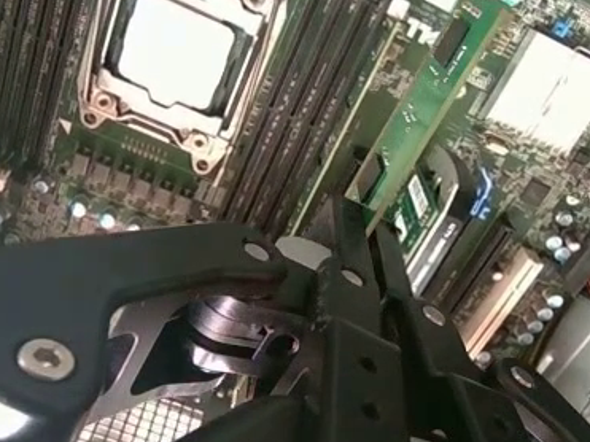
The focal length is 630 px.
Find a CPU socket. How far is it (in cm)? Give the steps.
Position in the image: (183, 35)
Opposite edges: (99, 3), (265, 72)
Span in the image = √((265 − 99)² + (72 − 3)²) = 180 px
True span ≈ 7.5 cm
Depth = focal length × true span / span in the image = 630 × 7.5 / 180 = 26.2 cm
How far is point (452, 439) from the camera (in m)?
0.10
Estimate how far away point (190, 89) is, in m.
0.28
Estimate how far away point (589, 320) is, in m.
0.32
